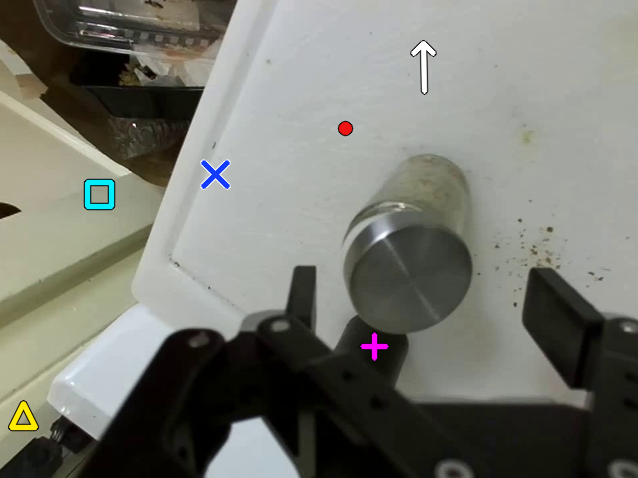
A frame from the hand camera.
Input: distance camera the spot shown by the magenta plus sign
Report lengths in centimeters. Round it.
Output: 27cm
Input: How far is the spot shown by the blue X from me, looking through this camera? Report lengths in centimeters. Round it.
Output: 30cm
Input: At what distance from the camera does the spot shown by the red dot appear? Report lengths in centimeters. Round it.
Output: 26cm
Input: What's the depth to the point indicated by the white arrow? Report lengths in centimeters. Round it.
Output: 23cm
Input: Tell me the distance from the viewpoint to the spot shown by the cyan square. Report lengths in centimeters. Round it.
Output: 58cm
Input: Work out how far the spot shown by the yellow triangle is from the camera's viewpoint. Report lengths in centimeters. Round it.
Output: 36cm
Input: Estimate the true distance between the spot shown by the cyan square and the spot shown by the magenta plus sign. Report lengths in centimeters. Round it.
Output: 44cm
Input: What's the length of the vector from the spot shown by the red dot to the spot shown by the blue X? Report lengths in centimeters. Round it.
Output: 9cm
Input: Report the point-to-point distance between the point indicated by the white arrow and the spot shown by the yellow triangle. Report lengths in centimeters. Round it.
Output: 37cm
